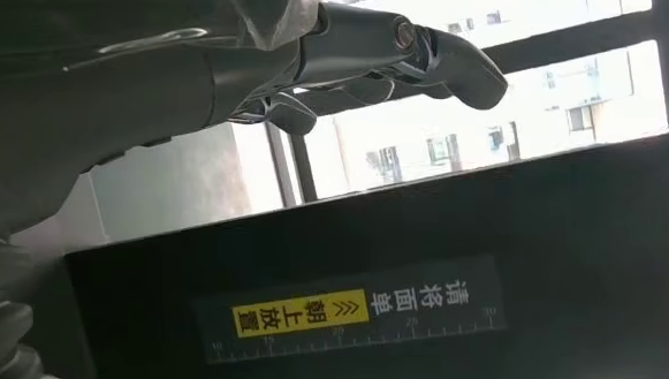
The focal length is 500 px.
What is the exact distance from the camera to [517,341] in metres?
0.199

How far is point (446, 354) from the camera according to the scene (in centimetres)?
20.9

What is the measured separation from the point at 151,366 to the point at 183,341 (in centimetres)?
2.5

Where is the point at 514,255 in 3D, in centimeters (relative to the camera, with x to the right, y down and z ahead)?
(7.3, 2.7, 19.6)

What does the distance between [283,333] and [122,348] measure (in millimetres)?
91

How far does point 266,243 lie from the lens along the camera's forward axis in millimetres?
230

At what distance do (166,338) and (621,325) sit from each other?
0.688ft

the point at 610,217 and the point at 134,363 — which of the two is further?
the point at 134,363

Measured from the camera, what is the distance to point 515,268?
0.643ft

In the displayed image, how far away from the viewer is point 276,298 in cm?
23.1

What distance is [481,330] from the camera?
0.665 ft

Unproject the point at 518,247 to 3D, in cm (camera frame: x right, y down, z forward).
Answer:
(7.5, 2.3, 19.5)

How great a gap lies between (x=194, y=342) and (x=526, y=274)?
162 mm

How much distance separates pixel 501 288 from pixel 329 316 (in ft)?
0.253

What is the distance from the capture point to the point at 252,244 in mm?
233

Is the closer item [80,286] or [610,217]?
[610,217]

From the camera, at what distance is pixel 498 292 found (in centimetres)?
19.9

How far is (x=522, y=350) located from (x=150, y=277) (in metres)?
0.179

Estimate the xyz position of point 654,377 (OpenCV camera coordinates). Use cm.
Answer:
(12.7, 7.5, 18.4)

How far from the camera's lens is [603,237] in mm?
185
